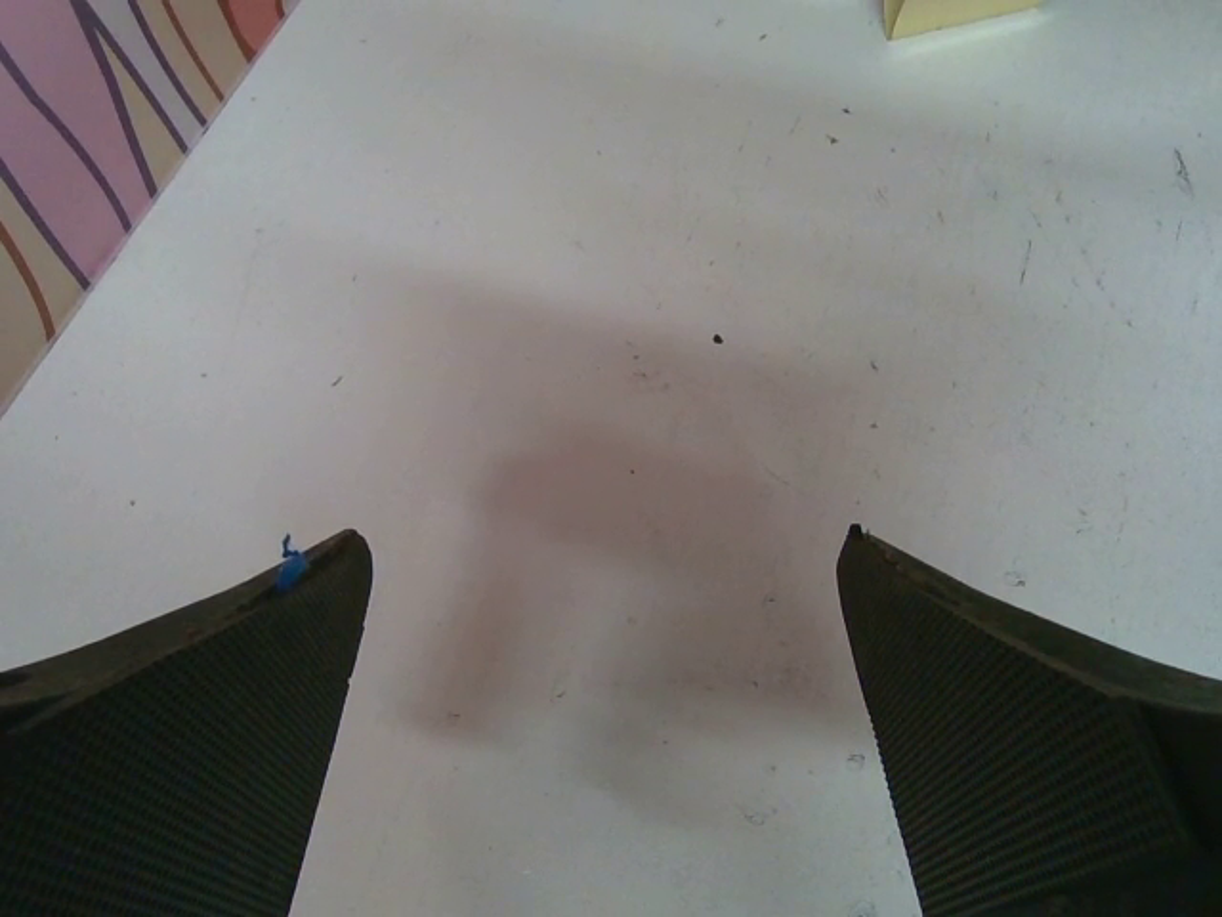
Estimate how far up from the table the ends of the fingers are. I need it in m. 0.044 m.
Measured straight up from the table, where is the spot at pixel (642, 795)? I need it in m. 0.000 m.
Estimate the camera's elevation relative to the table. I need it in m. 0.189 m.
